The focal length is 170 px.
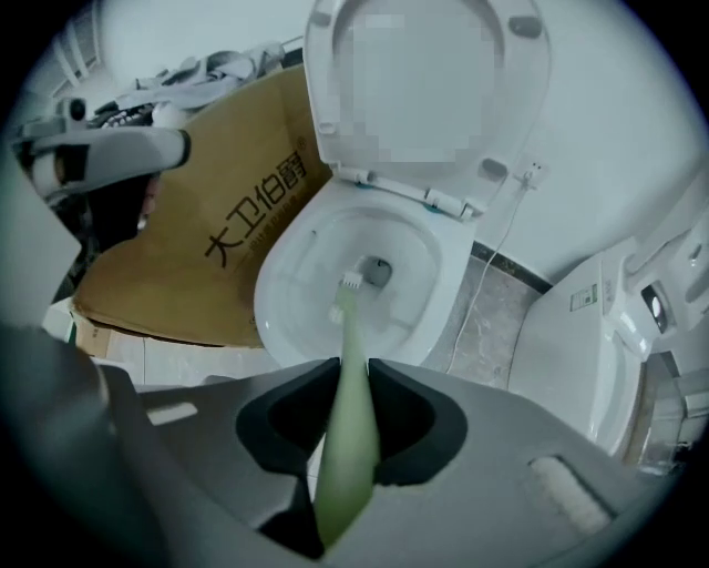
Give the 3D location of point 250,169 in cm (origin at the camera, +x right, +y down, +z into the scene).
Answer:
(-22.4, -23.8, 28.6)

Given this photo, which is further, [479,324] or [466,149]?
[479,324]

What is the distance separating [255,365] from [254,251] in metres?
0.52

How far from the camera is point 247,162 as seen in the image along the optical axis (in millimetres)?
272

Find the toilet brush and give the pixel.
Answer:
(349, 323)

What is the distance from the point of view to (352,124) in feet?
0.76

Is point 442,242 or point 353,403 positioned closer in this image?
point 353,403

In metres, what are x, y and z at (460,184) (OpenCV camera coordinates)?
(0.175, -0.159, 0.231)

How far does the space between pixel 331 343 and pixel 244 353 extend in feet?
1.91

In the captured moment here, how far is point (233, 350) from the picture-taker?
0.65 metres

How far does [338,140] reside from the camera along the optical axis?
10.64 inches

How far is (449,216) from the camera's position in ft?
0.98

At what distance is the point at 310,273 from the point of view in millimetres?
400

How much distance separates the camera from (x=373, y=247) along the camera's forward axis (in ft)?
1.51

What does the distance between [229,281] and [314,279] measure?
0.719ft

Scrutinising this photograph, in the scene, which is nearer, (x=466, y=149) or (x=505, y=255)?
(x=466, y=149)

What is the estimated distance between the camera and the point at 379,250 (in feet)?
1.51

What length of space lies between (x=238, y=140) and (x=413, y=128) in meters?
0.32
